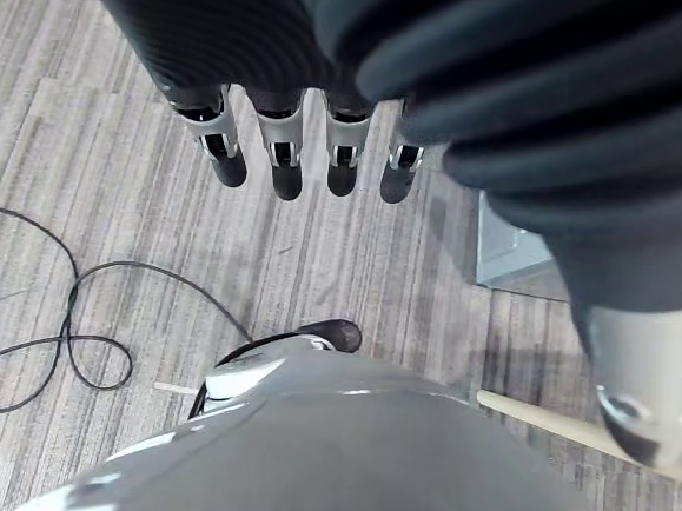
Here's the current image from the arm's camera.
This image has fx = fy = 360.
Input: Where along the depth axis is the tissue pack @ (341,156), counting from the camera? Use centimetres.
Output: The camera can't see the tissue pack from here.
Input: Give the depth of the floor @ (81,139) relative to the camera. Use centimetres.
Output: 62.9 centimeters.
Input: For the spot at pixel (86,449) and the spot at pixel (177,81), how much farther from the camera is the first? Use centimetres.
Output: 43.4 centimeters.
